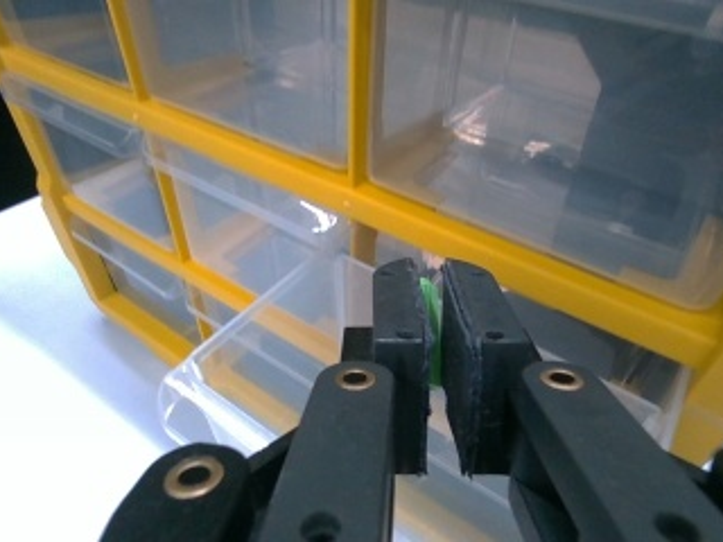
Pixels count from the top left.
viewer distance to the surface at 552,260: 14.6 centimetres
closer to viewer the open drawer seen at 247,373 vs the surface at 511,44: the surface at 511,44
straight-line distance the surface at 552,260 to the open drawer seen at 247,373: 10.0 centimetres
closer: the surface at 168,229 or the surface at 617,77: the surface at 617,77
